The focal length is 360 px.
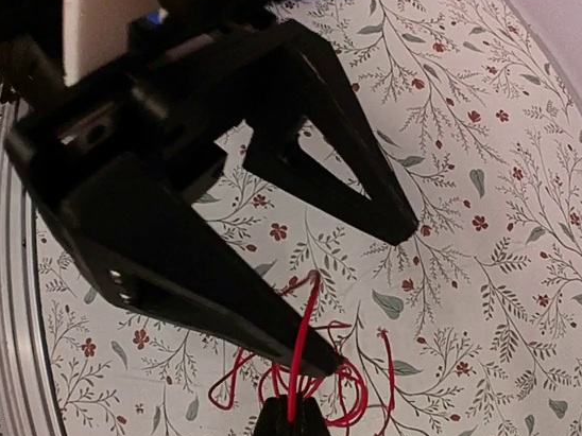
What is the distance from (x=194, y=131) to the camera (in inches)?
4.01

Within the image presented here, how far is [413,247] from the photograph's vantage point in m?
0.325

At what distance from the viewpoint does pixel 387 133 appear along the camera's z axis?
362 millimetres

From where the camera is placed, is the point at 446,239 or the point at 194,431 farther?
the point at 446,239

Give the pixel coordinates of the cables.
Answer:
(354, 381)

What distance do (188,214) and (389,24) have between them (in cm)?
44.1

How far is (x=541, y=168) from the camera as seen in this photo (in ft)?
1.124

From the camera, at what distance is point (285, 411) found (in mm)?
82

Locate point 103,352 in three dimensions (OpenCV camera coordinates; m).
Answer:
(-0.186, 0.133, 0.309)

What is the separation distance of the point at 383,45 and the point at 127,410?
493mm

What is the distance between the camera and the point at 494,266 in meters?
0.315

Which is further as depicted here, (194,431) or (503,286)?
(503,286)

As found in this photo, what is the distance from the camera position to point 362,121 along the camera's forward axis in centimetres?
11.7

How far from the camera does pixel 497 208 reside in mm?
332

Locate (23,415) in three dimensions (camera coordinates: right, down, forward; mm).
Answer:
(-301, 221, 287)

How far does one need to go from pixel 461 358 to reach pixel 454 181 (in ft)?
0.569

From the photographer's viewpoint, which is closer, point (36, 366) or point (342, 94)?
point (342, 94)

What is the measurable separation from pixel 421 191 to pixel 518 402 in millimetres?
236
